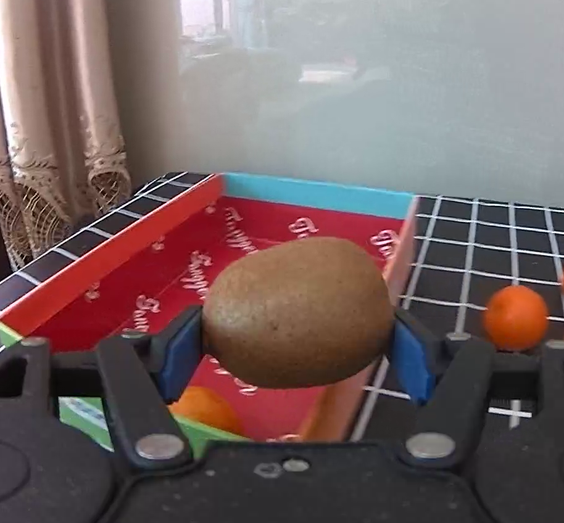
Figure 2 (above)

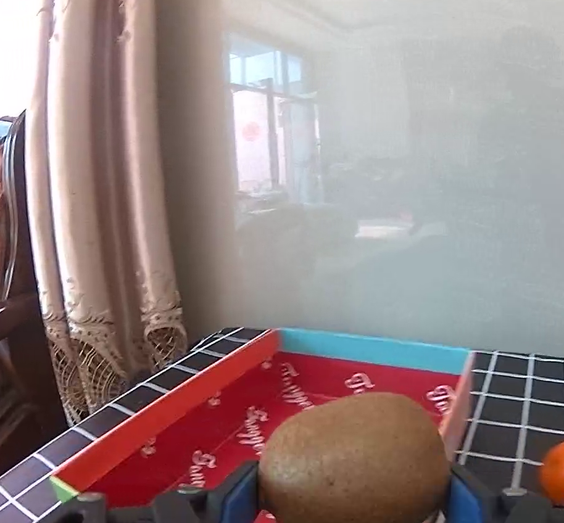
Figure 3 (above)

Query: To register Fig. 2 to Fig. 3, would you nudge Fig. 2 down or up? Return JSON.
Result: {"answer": "down"}
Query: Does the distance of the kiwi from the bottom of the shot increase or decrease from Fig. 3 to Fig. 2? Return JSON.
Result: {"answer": "increase"}
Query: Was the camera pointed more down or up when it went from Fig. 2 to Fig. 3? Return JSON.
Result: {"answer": "up"}
